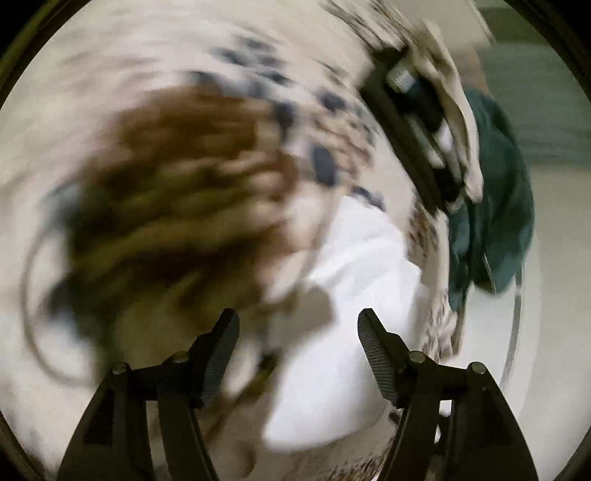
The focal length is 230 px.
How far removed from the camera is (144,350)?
9.7 cm

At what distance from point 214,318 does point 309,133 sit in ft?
0.579

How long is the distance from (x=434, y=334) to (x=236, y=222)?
58.5cm

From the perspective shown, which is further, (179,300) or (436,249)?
(436,249)

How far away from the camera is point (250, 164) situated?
0.153m

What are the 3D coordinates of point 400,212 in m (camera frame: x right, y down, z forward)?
(0.160, -0.057, 0.322)

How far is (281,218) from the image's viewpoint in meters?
0.169

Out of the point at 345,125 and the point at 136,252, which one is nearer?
the point at 136,252

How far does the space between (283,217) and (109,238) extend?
0.401 feet

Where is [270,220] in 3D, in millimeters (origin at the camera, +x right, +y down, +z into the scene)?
(-19, -21, 162)

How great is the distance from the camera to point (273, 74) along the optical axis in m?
0.165

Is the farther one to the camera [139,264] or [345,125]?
[345,125]

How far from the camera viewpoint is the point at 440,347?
0.546m

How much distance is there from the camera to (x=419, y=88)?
23.7cm

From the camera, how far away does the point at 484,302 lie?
75.1 cm

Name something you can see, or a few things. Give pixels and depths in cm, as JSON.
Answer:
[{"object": "patterned tablecloth", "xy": [155, 178], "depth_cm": 10.8}]

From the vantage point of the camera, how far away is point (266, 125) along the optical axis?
0.162 metres
